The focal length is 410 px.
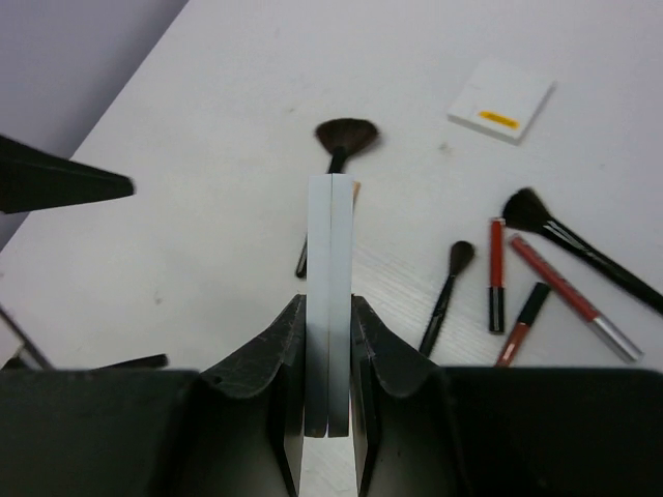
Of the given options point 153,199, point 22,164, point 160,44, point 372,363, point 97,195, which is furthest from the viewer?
point 160,44

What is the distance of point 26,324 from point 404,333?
475 mm

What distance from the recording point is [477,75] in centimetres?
42.0

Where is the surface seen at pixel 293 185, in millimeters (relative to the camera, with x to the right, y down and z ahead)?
(-38, -68, 456)

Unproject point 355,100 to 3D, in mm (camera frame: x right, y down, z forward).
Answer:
(32, -168, 468)

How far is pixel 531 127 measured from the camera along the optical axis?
396 mm

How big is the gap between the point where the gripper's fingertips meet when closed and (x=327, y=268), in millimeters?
29

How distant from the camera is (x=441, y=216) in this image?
39.4 cm

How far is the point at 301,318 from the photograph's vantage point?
0.117 m

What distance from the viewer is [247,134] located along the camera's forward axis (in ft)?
1.646

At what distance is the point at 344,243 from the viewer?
0.124 metres

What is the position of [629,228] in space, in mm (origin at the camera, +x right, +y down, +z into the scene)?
(256, -16, 342)

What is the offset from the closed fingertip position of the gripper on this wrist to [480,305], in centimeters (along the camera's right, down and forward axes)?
(13.4, 3.1, 20.9)

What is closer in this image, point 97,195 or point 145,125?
point 97,195

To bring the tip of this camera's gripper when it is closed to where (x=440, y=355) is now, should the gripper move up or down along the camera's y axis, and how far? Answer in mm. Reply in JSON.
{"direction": "down", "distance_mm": 74}

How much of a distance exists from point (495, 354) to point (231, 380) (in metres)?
0.319

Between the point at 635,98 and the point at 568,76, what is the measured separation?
0.206ft

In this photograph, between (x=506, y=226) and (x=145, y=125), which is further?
(x=145, y=125)

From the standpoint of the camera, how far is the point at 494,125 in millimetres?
396

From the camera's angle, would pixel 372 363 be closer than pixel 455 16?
Yes

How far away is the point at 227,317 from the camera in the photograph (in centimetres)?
43.0

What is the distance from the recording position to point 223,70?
1.805ft

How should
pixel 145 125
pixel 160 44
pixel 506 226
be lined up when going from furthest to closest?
pixel 160 44
pixel 145 125
pixel 506 226

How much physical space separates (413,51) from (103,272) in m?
0.458

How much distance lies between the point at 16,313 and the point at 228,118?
375 mm

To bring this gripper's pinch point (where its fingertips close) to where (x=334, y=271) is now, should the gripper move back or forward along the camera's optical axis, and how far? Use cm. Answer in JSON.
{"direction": "back", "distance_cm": 2.6}

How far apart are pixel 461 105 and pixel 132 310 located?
1.402 feet
